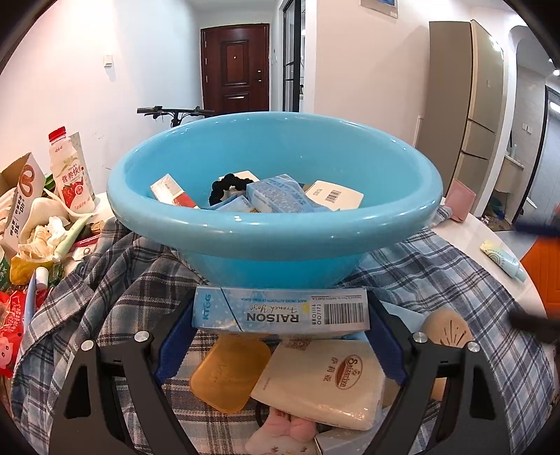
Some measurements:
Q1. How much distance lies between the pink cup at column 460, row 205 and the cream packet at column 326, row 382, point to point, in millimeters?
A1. 378 mm

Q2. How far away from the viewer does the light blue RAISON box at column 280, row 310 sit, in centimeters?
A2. 9.2 cm

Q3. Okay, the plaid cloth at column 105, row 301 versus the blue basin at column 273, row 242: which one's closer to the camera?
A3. The blue basin

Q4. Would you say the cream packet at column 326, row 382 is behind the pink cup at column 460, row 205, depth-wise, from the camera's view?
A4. Nope

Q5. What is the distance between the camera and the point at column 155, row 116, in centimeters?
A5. 94.6 cm

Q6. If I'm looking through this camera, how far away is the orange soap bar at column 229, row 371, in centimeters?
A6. 11.9 cm

